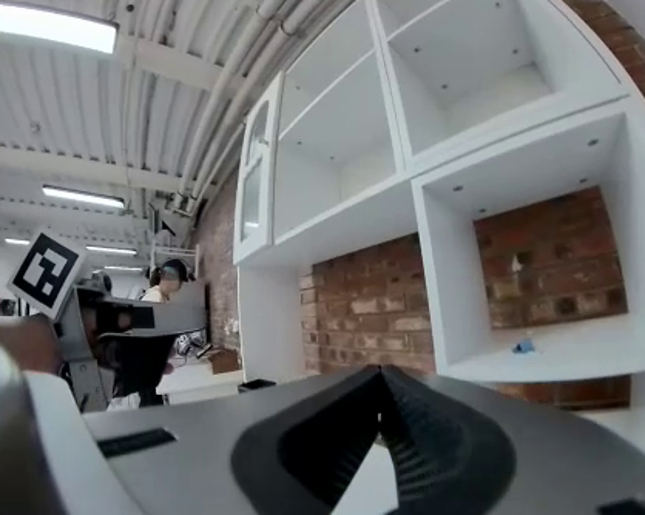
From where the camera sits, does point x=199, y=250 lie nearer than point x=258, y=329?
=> no
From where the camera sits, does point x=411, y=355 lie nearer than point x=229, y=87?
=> yes
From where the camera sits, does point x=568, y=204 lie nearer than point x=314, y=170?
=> yes
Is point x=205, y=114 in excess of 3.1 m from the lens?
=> no
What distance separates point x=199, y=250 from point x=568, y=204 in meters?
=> around 3.728 m
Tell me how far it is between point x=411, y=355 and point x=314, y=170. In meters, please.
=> around 0.628 m
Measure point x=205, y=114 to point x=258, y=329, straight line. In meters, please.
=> around 1.631 m
